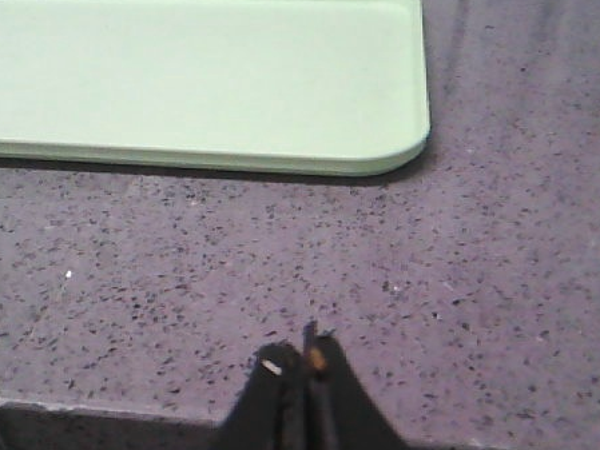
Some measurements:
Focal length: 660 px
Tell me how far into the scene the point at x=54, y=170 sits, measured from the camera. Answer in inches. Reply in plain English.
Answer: In camera coordinates, the point at x=54, y=170 has a depth of 11.6 in.
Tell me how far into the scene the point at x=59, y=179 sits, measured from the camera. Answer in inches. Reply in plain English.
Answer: In camera coordinates, the point at x=59, y=179 has a depth of 11.3 in.
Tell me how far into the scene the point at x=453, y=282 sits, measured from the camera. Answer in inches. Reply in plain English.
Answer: In camera coordinates, the point at x=453, y=282 has a depth of 8.9 in.
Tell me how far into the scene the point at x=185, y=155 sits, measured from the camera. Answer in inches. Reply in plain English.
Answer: In camera coordinates, the point at x=185, y=155 has a depth of 11.0 in.
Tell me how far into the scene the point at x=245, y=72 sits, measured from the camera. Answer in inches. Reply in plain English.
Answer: In camera coordinates, the point at x=245, y=72 has a depth of 15.0 in.
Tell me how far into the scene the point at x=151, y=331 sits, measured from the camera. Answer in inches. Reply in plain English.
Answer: In camera coordinates, the point at x=151, y=331 has a depth of 8.2 in.
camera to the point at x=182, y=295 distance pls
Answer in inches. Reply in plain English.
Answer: The distance between the lens and the point at x=182, y=295 is 8.7 in.
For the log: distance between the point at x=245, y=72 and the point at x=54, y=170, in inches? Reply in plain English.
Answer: A string stretched from the point at x=245, y=72 to the point at x=54, y=170 would measure 5.2 in.
